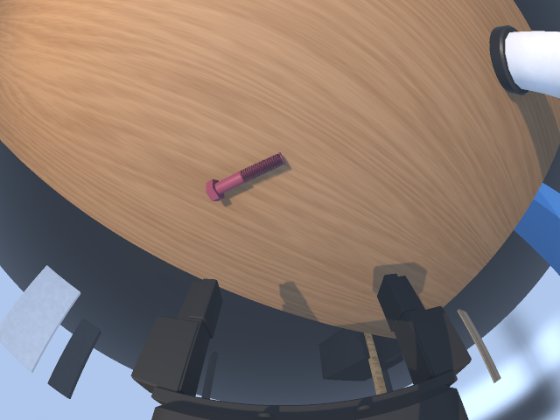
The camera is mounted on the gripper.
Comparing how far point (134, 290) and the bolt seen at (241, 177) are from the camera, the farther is point (134, 290).
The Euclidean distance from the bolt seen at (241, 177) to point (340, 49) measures 0.14 m.
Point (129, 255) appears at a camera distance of 1.17 m.
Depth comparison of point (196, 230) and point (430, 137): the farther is point (196, 230).
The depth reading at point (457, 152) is 0.18 m.
